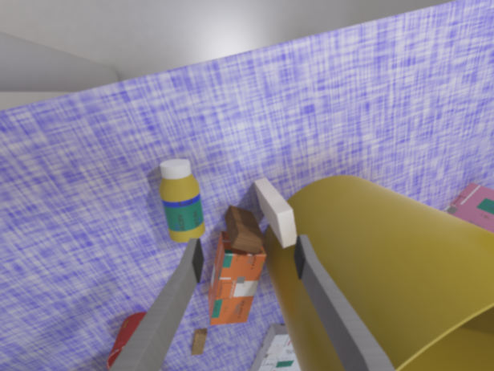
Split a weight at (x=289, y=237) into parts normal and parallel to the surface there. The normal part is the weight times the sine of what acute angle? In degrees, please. 90
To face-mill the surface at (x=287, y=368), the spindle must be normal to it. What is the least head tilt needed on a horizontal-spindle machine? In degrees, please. 90
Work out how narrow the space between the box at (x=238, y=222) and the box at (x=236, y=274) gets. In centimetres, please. 1.5
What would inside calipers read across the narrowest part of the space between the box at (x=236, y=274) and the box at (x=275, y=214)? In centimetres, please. 4.1
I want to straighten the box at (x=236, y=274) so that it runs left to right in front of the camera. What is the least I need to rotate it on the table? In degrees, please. 78
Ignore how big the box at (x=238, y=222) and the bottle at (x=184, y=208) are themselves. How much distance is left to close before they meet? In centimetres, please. 2.6
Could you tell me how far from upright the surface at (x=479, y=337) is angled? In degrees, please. 3
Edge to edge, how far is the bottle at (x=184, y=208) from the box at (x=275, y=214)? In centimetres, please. 6.9
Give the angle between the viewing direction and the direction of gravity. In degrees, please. 25
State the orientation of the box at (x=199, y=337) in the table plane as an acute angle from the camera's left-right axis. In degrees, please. 77
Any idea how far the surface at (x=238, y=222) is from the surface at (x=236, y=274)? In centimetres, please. 7.3
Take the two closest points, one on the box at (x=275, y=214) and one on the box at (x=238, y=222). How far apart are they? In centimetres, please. 1.3
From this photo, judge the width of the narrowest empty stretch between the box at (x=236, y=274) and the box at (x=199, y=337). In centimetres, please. 7.5
